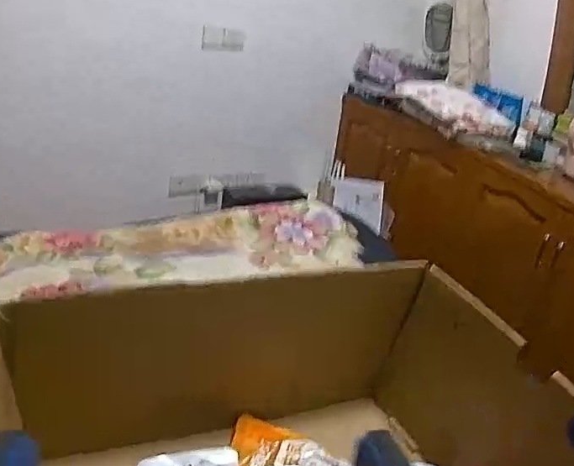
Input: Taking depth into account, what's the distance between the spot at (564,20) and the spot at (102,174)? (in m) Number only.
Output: 1.9
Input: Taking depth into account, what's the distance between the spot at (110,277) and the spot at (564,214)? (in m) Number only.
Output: 1.3
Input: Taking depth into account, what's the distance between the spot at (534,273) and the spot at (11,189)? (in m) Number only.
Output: 1.8
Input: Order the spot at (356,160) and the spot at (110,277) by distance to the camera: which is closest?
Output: spot at (110,277)
